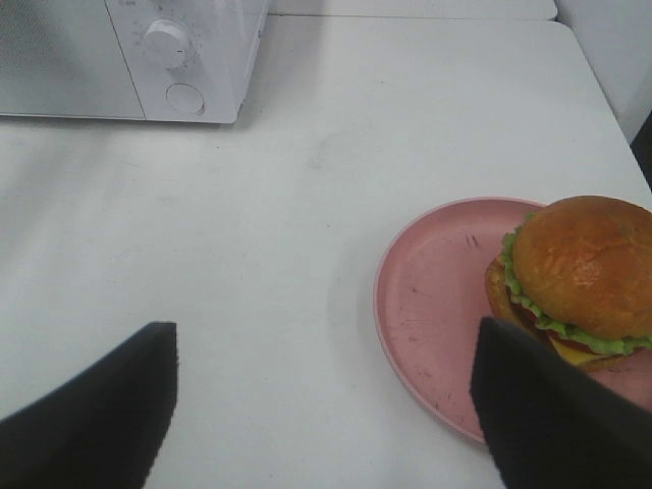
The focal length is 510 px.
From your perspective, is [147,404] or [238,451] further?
[238,451]

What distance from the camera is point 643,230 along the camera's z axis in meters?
0.309

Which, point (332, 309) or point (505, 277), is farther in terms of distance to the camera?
point (332, 309)

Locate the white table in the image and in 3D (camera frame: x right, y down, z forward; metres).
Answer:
(306, 204), at (-0.019, -0.019, 0.474)

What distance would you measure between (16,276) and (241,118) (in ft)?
0.845

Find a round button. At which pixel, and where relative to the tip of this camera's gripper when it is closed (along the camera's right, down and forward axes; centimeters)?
(183, 99), offset (-13.8, -15.3, 37.4)

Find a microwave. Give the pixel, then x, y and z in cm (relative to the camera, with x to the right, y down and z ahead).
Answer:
[131,55], at (-17.4, -15.2, 45.9)

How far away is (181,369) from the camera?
1.228ft

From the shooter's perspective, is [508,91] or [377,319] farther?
[508,91]

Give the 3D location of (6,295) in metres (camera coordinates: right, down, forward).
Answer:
(-0.256, 0.057, 0.412)

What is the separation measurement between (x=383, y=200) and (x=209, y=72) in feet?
0.652

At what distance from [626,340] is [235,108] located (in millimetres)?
382

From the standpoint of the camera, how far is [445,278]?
1.370ft

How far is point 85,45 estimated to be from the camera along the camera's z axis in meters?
0.455

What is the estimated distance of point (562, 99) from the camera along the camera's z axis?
22.52 inches

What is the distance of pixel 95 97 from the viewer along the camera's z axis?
50.0cm

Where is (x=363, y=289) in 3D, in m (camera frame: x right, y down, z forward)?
(0.030, 0.053, 0.417)

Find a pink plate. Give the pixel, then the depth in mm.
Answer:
(428,315), 397 mm

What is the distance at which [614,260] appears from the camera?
11.98 inches

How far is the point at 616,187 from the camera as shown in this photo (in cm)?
48.8

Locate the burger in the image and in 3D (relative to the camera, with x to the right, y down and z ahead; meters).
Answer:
(577, 280), at (0.152, 0.034, 0.311)

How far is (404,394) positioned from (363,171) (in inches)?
8.73
